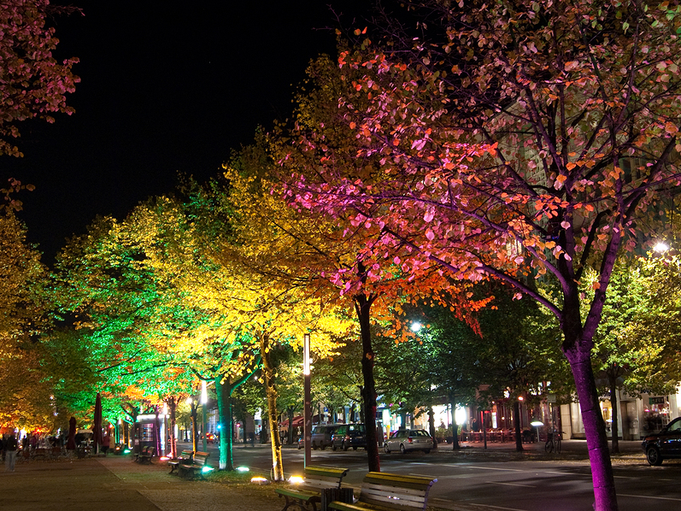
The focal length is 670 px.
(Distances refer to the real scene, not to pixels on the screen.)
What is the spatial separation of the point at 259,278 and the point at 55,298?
14.1m

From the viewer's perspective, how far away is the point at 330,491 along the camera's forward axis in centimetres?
1183

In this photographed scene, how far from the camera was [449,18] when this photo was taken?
1047cm

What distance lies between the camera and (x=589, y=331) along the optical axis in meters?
9.32

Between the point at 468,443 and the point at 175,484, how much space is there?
37.3 meters

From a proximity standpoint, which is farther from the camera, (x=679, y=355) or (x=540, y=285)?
(x=540, y=285)

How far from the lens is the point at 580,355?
938 cm

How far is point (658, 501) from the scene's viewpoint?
14792 mm

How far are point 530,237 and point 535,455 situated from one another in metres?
28.0

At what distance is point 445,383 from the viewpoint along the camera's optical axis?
138ft

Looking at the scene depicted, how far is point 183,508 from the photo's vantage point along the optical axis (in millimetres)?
14418

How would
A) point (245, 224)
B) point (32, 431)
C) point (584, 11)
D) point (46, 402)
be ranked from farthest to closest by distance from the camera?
point (32, 431)
point (46, 402)
point (245, 224)
point (584, 11)

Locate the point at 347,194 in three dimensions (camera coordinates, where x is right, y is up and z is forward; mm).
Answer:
(113, 997, 10977)

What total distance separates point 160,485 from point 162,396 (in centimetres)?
1702

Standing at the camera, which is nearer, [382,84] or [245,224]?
[382,84]

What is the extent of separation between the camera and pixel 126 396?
55223 mm

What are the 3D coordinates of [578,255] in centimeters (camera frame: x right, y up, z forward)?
(939, 2, 2640)

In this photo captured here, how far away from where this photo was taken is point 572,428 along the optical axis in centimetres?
5235

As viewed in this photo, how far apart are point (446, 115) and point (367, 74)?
231 cm

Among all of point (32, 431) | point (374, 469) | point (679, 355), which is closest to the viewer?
point (374, 469)

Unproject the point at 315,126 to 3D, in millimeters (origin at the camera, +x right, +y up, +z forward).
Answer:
(-635, 3325, 17298)

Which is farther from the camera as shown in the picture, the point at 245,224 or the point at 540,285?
the point at 540,285

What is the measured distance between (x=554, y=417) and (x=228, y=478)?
123 feet
